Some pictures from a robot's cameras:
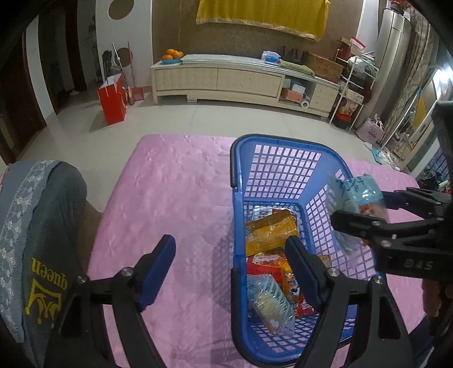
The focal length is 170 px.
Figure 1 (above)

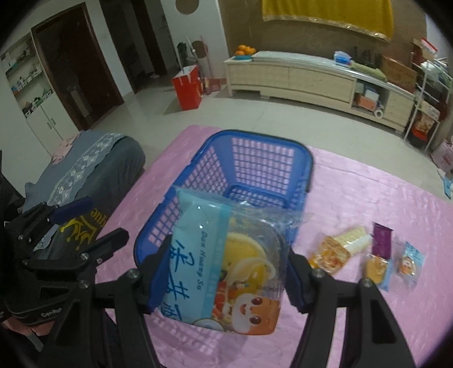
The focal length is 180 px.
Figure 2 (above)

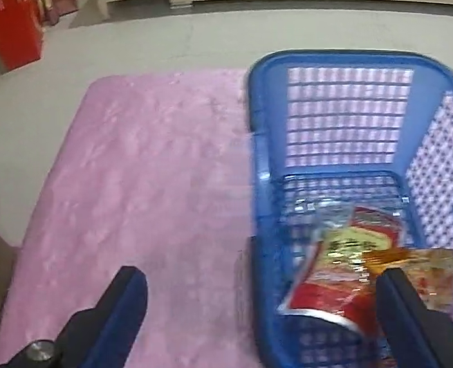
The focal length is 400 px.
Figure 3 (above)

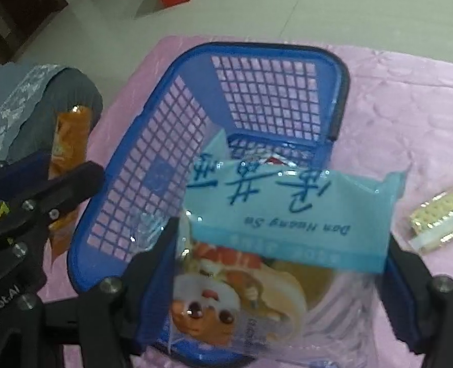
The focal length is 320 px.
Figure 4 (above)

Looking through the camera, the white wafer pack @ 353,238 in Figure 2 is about 10.0 inches away.
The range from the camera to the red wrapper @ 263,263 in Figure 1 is 8.9 inches.
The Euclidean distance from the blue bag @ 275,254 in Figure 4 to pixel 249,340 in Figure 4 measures 1.2 inches.
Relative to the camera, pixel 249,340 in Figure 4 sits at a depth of 3.6 inches.
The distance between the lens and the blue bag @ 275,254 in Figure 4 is 3.6 inches.
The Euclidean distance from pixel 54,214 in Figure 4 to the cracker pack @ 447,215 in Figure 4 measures 12.2 inches.
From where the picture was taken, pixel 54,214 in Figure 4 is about 4.9 inches away.
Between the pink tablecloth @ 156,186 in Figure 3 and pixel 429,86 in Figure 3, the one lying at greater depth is the pink tablecloth @ 156,186 in Figure 3.
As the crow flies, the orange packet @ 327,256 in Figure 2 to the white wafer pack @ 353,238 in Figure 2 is 2.6 inches.
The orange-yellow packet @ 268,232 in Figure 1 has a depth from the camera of 9.9 inches.
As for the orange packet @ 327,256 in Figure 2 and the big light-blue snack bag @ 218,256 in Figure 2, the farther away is the orange packet.
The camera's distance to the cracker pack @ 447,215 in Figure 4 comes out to 9.6 inches.
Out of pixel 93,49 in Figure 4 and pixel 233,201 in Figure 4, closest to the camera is pixel 233,201 in Figure 4.
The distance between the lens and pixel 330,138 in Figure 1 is 51.6 inches.
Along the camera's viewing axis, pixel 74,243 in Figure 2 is 18.4 inches out.
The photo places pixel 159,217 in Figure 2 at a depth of 9.0 inches.
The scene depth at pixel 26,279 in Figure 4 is 3.5 inches.
